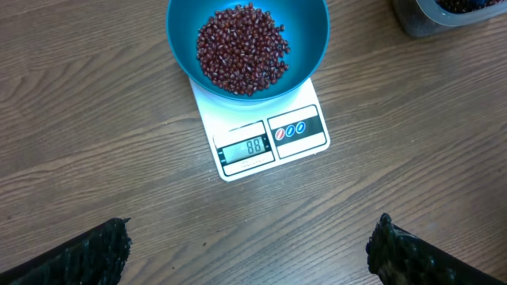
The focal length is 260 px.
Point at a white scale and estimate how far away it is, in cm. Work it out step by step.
Location: (266, 133)
Edge pixels: (206, 131), (316, 98)
Size in pixels = sqrt((316 - 206)^2 + (131 - 98)^2) = 115 px
True size: about 15.1 cm
Distance from the camera = focal length * true size / size in pixels = 260 * 15.1 / 115 = 34.1 cm
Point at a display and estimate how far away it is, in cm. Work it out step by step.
Location: (249, 147)
Edge pixels: (224, 156), (263, 143)
Size in pixels = sqrt((263 - 224)^2 + (156 - 143)^2) = 41 px
True size: about 5.3 cm
Distance from the camera = focal length * true size / size in pixels = 260 * 5.3 / 41 = 33.6 cm
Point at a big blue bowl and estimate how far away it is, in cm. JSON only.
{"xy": [302, 14], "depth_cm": 30.1}
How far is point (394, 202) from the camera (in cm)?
35.3
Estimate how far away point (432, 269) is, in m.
0.067
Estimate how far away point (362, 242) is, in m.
0.344
